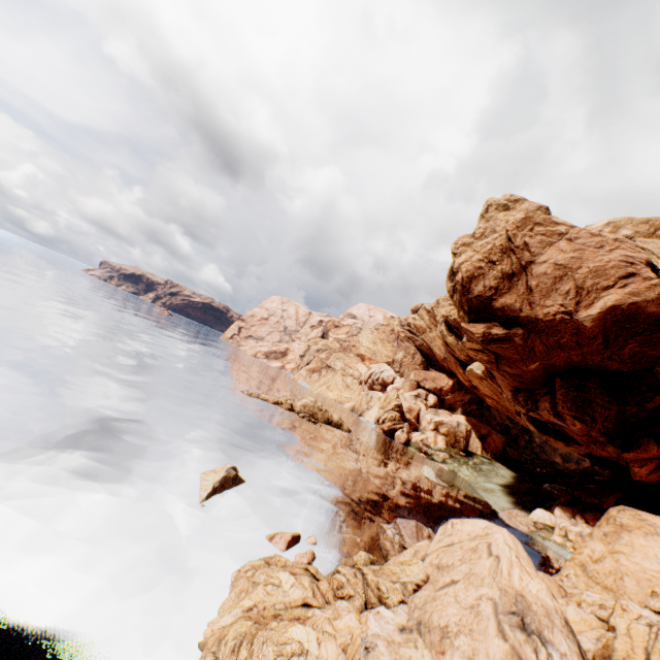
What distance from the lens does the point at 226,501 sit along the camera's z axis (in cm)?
1631

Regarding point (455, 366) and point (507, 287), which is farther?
point (455, 366)

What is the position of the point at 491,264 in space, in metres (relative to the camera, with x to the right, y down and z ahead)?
(18.14, -7.36, 37.09)

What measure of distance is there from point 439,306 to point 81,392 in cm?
6540

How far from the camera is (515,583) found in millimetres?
7250

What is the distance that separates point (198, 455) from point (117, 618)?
11.8 meters

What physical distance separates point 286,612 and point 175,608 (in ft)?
12.2

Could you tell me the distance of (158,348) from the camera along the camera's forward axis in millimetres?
50500

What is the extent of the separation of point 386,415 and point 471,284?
107 feet

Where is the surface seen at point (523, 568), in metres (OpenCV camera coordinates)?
(4.45, 5.49, 7.59)

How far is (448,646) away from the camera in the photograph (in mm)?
6570

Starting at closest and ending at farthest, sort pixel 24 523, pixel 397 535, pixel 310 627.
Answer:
1. pixel 310 627
2. pixel 24 523
3. pixel 397 535

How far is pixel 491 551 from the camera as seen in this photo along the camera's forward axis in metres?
7.86

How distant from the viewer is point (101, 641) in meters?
7.89

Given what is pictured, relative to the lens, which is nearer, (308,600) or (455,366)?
(308,600)

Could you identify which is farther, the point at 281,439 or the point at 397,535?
the point at 281,439

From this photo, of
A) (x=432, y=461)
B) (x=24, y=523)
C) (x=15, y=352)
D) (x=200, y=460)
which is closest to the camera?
(x=24, y=523)

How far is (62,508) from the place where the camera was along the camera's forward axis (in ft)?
37.4

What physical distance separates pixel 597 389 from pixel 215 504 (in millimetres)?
38773

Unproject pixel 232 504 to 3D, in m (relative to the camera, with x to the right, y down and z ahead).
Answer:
(-4.80, 8.62, 16.27)

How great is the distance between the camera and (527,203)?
4706 centimetres

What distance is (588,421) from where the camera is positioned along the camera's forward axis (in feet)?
114

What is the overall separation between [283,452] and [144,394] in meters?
12.2
